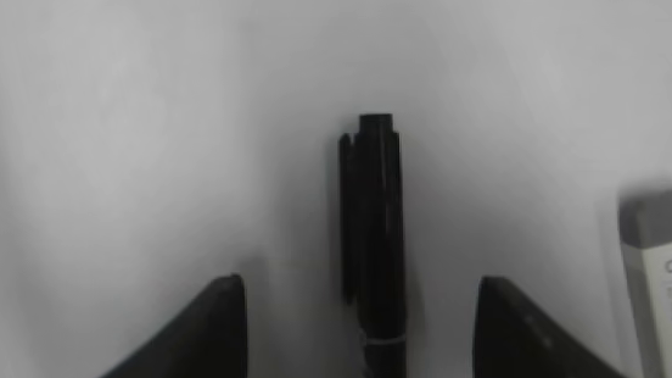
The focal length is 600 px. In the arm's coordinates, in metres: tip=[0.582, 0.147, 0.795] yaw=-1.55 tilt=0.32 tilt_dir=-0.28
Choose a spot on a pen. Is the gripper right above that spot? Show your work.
Pen: pixel (369, 157)
Spot straight below the gripper: (354, 315)
Offset right in the image ≈ 0.003 m
Offset up in the image ≈ 0.036 m
Image right, in the arm's axes = (cos(yaw), sin(yaw)) = (cos(-1.55), sin(-1.55)) = (0.021, -1.000)
Image up, in the arm's axes = (-sin(yaw), cos(yaw)) = (1.000, 0.021)
Move = offset right · image right + offset up · image up = 0.003 · (0.021, -1.000) + 0.036 · (1.000, 0.021) = (0.036, -0.002) m
Target = tip + move = (0.582, 0.147) + (0.036, -0.002) = (0.618, 0.145) m
Distance to move = √(0.036² + (-0.002)²) = 0.036 m
Lined up (within 0.02 m)? 0.036 ≥ 0.02, so no
